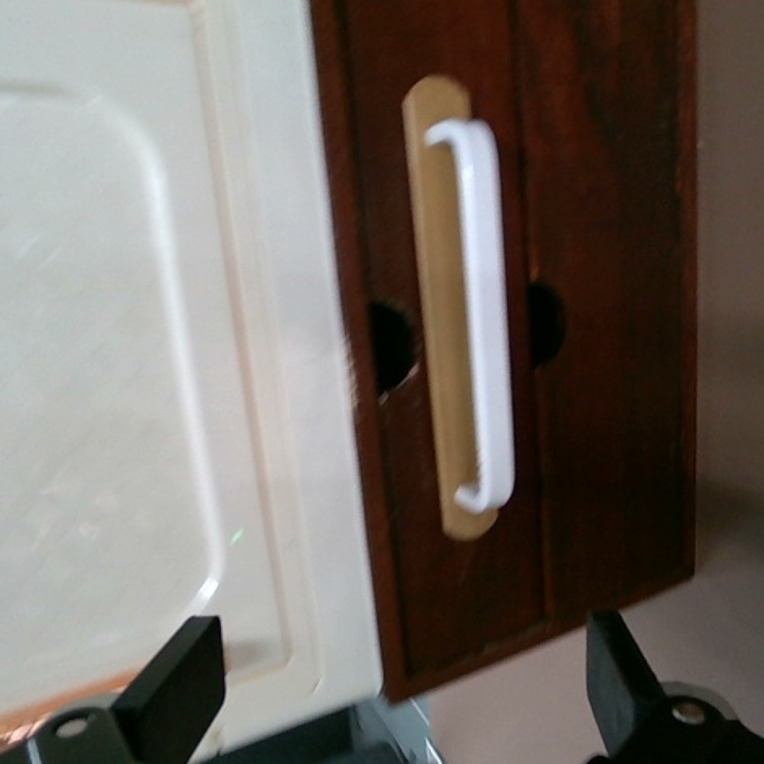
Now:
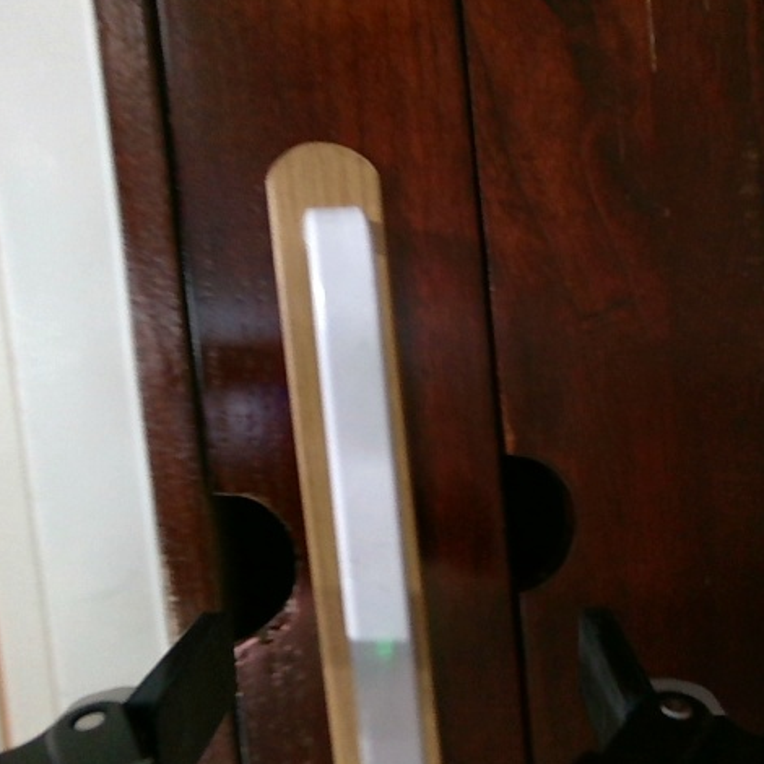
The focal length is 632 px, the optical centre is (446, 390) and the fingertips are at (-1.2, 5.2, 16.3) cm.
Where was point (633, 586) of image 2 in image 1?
[595, 364]
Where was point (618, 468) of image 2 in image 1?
[589, 294]
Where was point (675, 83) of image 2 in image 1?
[628, 53]
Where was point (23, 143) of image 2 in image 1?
[260, 61]
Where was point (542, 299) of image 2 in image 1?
[552, 187]
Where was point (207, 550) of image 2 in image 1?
[365, 338]
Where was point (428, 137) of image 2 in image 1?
[494, 77]
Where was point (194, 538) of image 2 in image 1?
[360, 330]
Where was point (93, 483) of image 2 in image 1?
[303, 290]
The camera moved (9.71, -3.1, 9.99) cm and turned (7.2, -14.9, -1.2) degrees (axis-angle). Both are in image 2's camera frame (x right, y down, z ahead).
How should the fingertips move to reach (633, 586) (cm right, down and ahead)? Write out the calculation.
In image 1: (595, 364)
Lens distortion: small
Without the rotation = (595, 364) rotated by (-7.2, 14.9, 1.2) degrees = (785, 451)
Parallax in x = 785 - 633 = 152 px
Pixels from centre = 785 - 446 = 339 px
Depth = (focal length * move right - pixels from centre * move ahead) / parallax = (632 * 9.71 - 339 * 9.99) / 152 = (6136.72 - 3386.61) / 152 = 2750.11 / 152 = 18.1 cm
Right of the camera = (x - centre x) * depth / focal length = (633 - 446) * 18.1 / 632 = 5.4 cm
Down from the camera = (y - centre y) * depth / focal length = (586 - 390) * 18.1 / 632 = 5.6 cm
From the fingertips = (right, down, depth) - fingertips = (5.4, 5.6, 18.1) - (-1.2, 5.2, 16.3) = (6.6, 0.4, 1.8) cm
If I closed now, would that point be between the fingertips? no
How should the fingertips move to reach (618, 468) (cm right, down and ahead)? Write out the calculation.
In image 1: (589, 294)
Lens distortion: small
Without the rotation = (589, 294) rotated by (-7.2, 14.9, 1.2) degrees = (776, 374)
Parallax in x = 776 - 618 = 158 px
Pixels from centre = 776 - 446 = 330 px
Depth = (focal length * move right - pixels from centre * move ahead) / parallax = (632 * 9.71 - 330 * 9.99) / 158 = (6136.72 - 3296.7) / 158 = 2840.02 / 158 = 18.0 cm
Right of the camera = (x - centre x) * depth / focal length = (618 - 446) * 18.0 / 632 = 4.9 cm
Down from the camera = (y - centre y) * depth / focal length = (468 - 390) * 18.0 / 632 = 2.2 cm
From the fingertips = (right, down, depth) - fingertips = (4.9, 2.2, 18.0) - (-1.2, 5.2, 16.3) = (6.1, -3.0, 1.7) cm
If I closed now, would that point be between the fingertips? no
